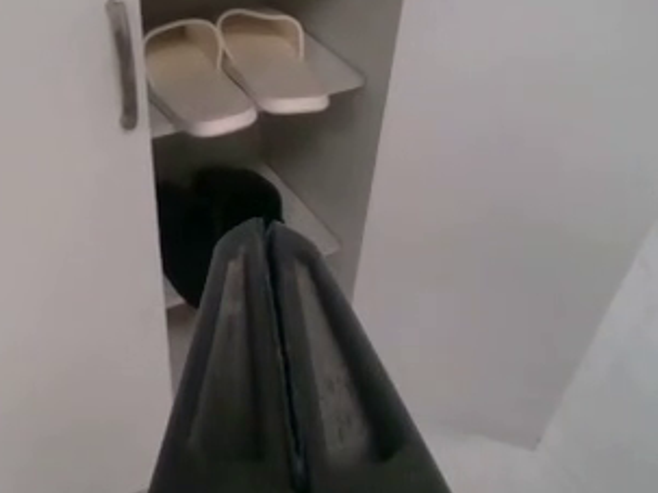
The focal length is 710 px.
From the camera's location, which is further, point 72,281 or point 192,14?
point 192,14

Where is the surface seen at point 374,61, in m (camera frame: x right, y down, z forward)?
(0.038, -0.168, 0.674)

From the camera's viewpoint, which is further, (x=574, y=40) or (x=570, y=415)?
(x=570, y=415)

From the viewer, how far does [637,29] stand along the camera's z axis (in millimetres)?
677

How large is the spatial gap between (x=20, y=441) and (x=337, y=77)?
1.557 ft

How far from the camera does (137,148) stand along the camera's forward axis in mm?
541

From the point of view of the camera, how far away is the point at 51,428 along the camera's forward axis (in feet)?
2.23

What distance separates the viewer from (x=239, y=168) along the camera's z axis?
34.19 inches

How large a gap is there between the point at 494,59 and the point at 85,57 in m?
0.37

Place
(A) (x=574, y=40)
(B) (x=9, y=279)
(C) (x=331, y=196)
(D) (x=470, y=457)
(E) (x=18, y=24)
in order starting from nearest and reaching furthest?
(E) (x=18, y=24)
(B) (x=9, y=279)
(A) (x=574, y=40)
(C) (x=331, y=196)
(D) (x=470, y=457)

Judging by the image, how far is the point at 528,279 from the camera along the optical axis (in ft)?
2.83

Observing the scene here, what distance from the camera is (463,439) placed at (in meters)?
1.09

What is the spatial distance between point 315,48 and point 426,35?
0.423ft

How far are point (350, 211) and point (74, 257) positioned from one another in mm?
319

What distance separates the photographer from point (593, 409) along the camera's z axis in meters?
1.16

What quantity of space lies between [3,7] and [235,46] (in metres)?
0.31

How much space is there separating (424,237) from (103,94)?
407 mm

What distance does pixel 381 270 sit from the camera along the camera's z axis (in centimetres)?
81.9

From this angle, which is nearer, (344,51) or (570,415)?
(344,51)

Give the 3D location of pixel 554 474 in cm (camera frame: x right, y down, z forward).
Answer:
(31.4, 32.4, 106.6)

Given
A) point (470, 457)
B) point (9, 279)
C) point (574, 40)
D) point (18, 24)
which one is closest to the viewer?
point (18, 24)

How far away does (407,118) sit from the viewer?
70.0cm

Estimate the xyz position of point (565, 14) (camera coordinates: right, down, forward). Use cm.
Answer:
(19.7, -19.7, 65.8)
